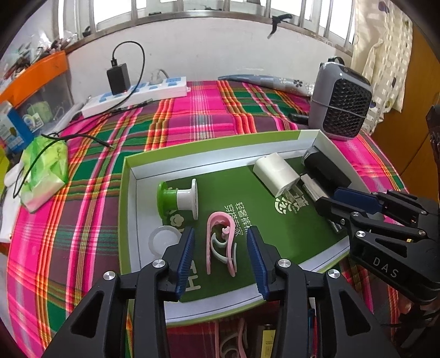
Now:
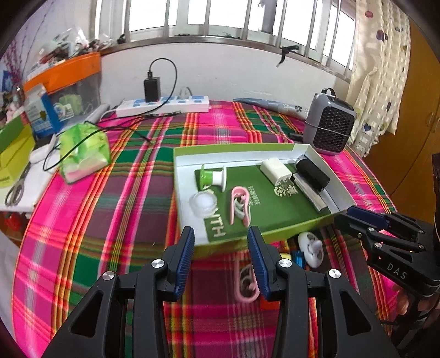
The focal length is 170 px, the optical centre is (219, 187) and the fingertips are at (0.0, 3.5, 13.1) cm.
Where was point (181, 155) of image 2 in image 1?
[139, 165]
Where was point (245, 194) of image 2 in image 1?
[228, 224]
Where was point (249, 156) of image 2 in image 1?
[238, 153]
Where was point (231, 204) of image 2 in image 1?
[206, 242]
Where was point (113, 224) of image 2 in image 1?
[71, 267]
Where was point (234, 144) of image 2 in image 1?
[215, 139]
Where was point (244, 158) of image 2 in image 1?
[231, 156]
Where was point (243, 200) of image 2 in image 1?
[225, 235]
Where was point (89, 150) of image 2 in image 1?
[44, 169]
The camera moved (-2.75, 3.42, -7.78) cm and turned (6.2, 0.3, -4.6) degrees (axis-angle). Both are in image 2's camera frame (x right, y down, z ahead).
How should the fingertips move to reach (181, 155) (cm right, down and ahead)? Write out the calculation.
Same point in image 1: (139, 165)
Lens distortion: too large to triangulate
Depth by eye ~ 23.5 cm
Right of the camera ~ -5.5 cm
Down from the camera ~ -4.6 cm
From the fingertips = (right, down, depth) - fingertips = (-5.5, -4.6, 23.5) - (0.0, 3.5, 13.1) = (-5.5, -8.1, 10.4) cm
Between the fingers? no
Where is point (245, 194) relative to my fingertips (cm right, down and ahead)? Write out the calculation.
Same point in image 1: (228, 224)
Lens distortion: small
With the camera's turn undone = (228, 224) rotated by (-6.2, -0.3, 4.6) degrees = (224, 244)
Parallax in y = 244 - 194 = 50 px
Pixels from centre = 244 - 187 = 57 px
Depth = (focal length * move down - pixels from centre * move ahead) / parallax = (170 * 3.42 - 57 * (-7.78)) / 50 = (581.4 - (-443.46)) / 50 = 1024.86 / 50 = 20.5 cm
Right of the camera = (x - centre x) * depth / focal length = (245 - 219) * 20.5 / 170 = 3.1 cm
Down from the camera = (y - centre y) * depth / focal length = (194 - 187) * 20.5 / 170 = 0.8 cm
From the fingertips = (right, down, depth) - fingertips = (3.1, 0.8, 20.5) - (0.0, 3.5, 13.1) = (3.1, -2.7, 7.4) cm
Between the fingers? no
